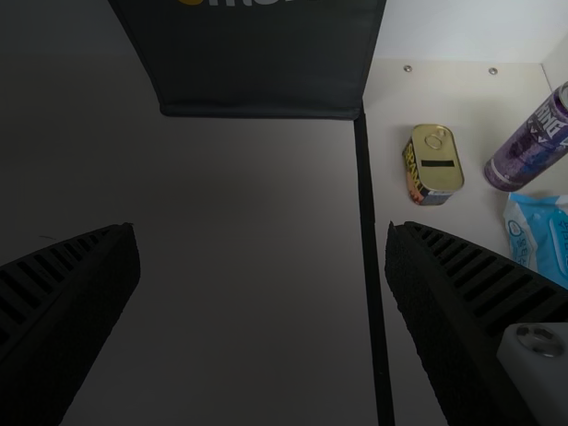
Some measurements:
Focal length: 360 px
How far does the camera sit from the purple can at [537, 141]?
40 cm
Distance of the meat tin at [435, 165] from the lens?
45 cm
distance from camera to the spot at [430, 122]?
54 cm
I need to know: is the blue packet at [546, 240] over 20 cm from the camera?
yes
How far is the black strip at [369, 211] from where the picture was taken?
48 cm
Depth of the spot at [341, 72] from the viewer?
46 cm
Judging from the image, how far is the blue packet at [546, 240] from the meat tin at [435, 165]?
15 cm
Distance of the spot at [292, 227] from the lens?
47 cm
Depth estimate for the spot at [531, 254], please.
42 cm
